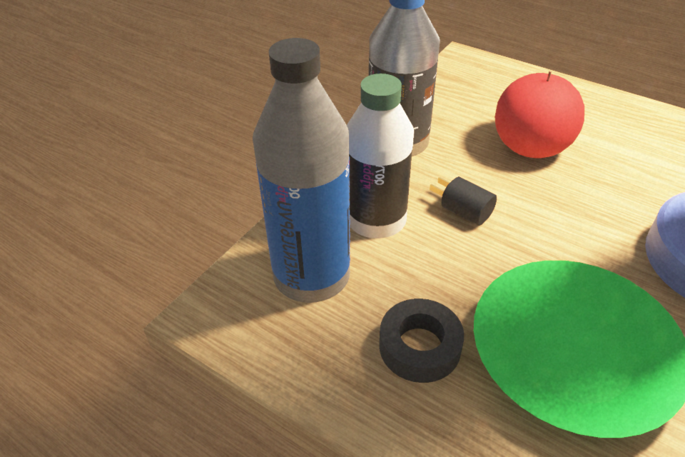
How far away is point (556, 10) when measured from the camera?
284.3cm

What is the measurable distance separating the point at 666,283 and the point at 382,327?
23.2 cm

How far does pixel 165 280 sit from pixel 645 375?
1.48 meters

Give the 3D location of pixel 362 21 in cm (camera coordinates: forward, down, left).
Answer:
(279.3, -95.0, -9.0)

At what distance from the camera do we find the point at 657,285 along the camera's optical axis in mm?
483

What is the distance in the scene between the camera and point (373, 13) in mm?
2846

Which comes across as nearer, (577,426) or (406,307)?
(577,426)

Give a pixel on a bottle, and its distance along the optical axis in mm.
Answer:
[379, 159], 463 mm

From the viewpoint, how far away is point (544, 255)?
50.7 cm

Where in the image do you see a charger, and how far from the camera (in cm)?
(466,199), 52.1 cm

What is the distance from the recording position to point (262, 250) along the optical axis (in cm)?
51.6

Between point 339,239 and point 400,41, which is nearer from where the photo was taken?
point 339,239

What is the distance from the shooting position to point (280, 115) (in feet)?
1.21

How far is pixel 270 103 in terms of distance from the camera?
0.38 metres

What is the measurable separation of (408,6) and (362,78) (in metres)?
1.99

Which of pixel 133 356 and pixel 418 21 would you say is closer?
pixel 418 21

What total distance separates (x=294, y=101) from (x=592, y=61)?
248.2cm

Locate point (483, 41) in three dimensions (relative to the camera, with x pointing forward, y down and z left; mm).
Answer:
(2646, -813, -614)

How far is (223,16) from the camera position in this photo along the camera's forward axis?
2854 mm
